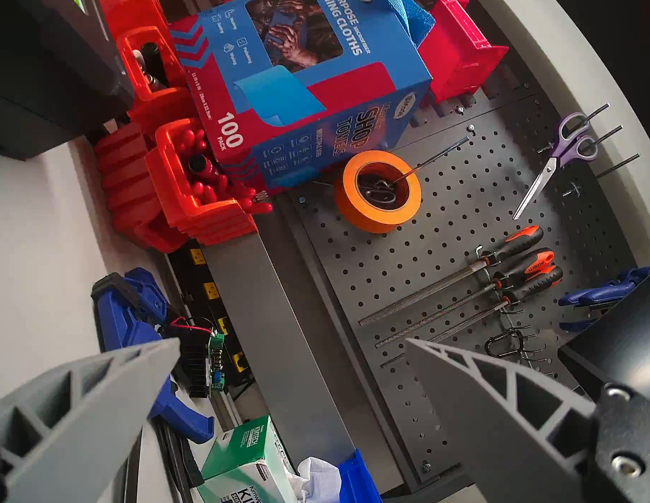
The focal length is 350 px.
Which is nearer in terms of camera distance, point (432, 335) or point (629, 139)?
point (432, 335)

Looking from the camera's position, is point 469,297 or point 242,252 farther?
point 469,297

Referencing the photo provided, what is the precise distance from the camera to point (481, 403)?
2.99 inches

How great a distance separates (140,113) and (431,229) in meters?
0.417

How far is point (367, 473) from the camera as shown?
0.368 metres

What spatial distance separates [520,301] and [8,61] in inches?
23.17

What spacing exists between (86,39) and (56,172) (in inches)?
7.04

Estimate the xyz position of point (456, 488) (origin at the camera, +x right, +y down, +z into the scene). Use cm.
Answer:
(19.0, 33.4, 45.6)

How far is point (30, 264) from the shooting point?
21.1cm

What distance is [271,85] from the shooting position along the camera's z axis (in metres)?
0.338

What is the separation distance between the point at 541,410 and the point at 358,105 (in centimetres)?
32.6

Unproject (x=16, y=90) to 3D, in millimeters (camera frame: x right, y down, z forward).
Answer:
(-179, -96, 162)

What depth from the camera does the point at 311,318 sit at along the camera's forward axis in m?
0.499

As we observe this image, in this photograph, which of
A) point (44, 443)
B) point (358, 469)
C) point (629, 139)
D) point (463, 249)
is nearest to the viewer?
point (44, 443)

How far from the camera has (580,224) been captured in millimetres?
545

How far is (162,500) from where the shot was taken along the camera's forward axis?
0.237 meters

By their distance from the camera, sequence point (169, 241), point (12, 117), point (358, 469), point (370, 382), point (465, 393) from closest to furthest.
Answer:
point (465, 393) → point (12, 117) → point (358, 469) → point (169, 241) → point (370, 382)

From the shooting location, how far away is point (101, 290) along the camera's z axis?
278 mm

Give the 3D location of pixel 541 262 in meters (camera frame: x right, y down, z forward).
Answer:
(0.317, 0.016, 0.499)

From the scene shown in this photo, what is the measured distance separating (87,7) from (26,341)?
9.42 inches

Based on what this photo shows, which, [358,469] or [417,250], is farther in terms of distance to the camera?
[417,250]

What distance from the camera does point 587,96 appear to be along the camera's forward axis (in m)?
0.725

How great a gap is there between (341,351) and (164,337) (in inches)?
9.82
